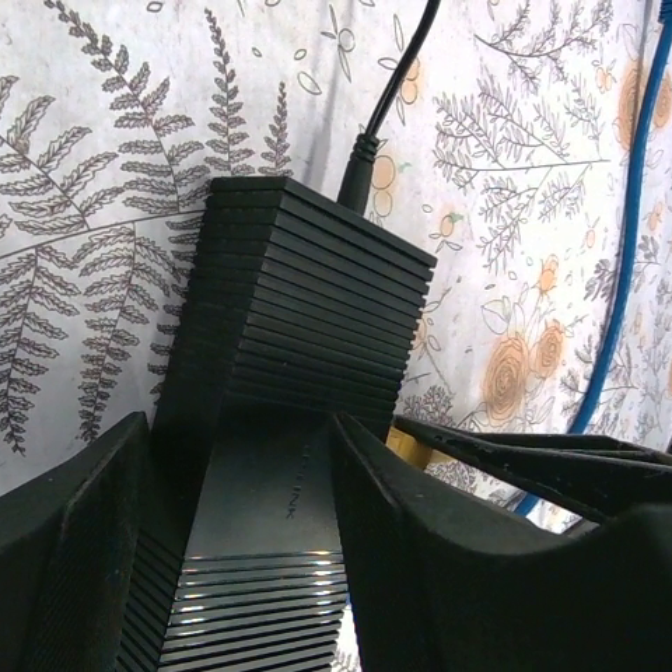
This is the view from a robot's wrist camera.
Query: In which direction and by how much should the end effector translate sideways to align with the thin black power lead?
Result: Right 3.3 cm.
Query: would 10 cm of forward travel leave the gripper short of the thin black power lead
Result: No.
